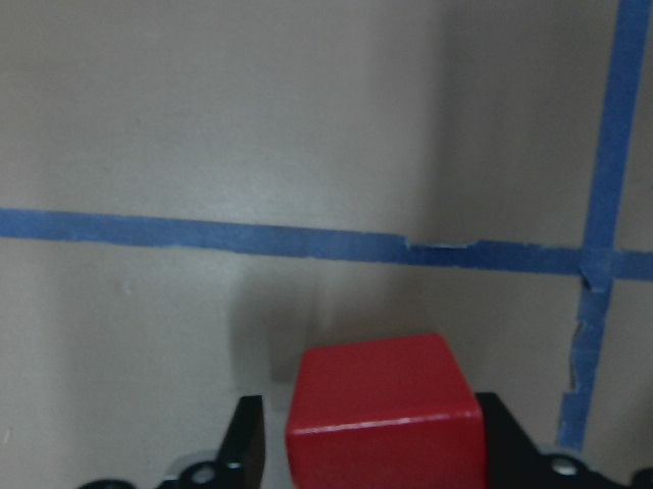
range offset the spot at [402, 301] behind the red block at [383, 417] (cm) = 4.4
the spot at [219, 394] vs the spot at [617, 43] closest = spot at [617, 43]
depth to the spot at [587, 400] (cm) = 16.4
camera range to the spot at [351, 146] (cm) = 14.9
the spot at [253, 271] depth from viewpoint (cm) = 15.8
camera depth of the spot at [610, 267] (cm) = 15.4
